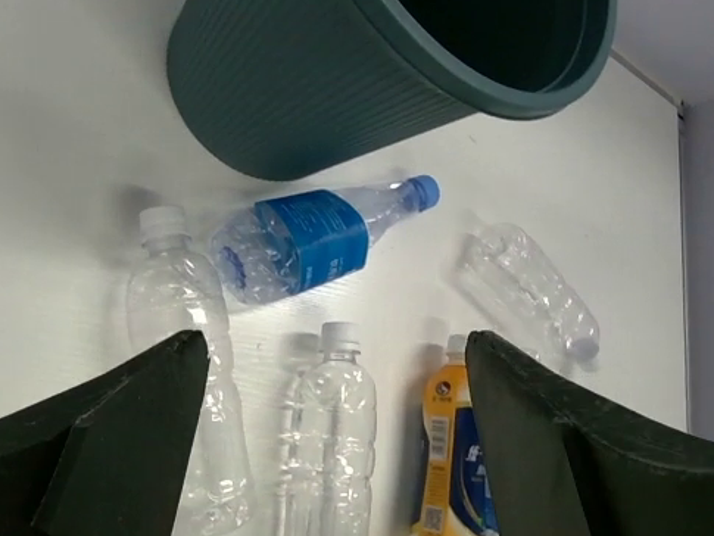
**Question:** the spot at pixel x=429, y=61 further than 21 in from cam
Answer yes or no.
**Answer:** No

**Question:** Please report the distance between the lens and the spot at pixel x=28, y=324. [inches] Digits only.
**Answer:** 13.9

**Question:** Looking from the camera, how much further away is the spot at pixel x=627, y=143 than the spot at pixel x=84, y=234 (inches)? Digits only.
**Answer:** 17.1

**Question:** Could you check if the spot at pixel x=103, y=103 is closer to the camera than 6.3 in? Answer yes or no.
**Answer:** No

**Question:** Is the spot at pixel x=577, y=152 further away from the camera than the spot at pixel x=412, y=302? Answer yes or no.
**Answer:** Yes

